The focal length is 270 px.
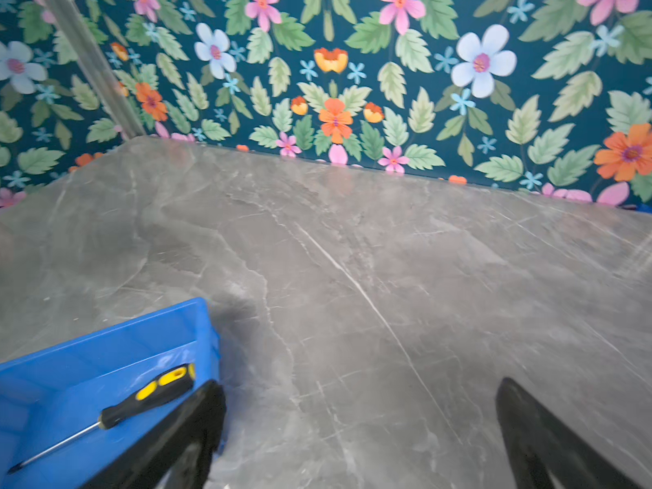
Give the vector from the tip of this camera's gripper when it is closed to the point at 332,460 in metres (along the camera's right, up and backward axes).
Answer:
(-0.002, -0.126, -0.147)

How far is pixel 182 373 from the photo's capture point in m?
0.285

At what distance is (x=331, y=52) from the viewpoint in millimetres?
458

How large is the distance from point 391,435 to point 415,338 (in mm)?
93

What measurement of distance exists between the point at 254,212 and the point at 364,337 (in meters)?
0.289

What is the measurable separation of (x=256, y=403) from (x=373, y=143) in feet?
1.457

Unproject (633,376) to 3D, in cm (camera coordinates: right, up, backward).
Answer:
(30.1, -12.2, -24.2)

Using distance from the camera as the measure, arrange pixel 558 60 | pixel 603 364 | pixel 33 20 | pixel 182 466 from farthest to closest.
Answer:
pixel 33 20
pixel 558 60
pixel 603 364
pixel 182 466

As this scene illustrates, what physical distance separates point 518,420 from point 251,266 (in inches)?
14.55

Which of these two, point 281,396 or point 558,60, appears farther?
point 558,60

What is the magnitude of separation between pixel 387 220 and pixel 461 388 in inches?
9.70

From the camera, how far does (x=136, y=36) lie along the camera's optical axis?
605 millimetres

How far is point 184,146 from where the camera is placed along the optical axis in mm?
713

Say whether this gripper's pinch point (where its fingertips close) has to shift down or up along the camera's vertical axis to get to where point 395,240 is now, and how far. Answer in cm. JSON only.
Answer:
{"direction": "up", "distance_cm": 5.4}

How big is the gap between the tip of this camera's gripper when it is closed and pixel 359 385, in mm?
204

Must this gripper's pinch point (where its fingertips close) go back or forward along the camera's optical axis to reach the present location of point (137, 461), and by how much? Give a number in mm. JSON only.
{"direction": "back", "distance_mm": 24}

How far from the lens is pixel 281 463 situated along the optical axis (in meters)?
0.247

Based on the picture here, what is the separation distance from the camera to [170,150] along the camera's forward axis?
2.320ft

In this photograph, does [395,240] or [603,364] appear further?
[395,240]

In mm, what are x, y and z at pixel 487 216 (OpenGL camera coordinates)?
(259, 41, -414)

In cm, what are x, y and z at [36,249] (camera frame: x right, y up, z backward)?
(-46.8, -0.6, -49.8)

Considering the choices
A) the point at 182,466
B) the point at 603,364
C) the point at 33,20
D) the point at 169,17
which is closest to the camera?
the point at 182,466

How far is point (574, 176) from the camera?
1.356 feet

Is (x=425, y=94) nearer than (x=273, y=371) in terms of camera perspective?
No

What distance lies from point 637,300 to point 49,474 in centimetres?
61.9

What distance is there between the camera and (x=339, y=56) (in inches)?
17.99

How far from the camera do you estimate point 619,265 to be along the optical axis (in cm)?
32.4
